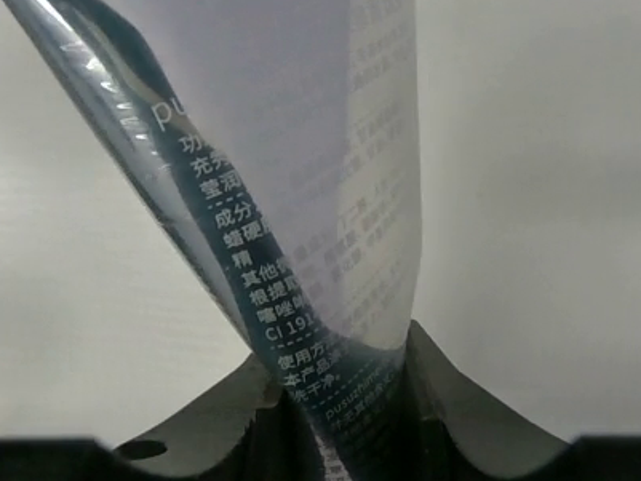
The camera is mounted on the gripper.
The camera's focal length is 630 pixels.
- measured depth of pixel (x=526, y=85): 0.22 m
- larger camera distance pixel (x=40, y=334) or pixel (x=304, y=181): pixel (x=40, y=334)
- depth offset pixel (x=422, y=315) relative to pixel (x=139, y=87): 0.17 m
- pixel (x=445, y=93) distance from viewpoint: 0.23 m
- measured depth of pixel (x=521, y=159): 0.23 m
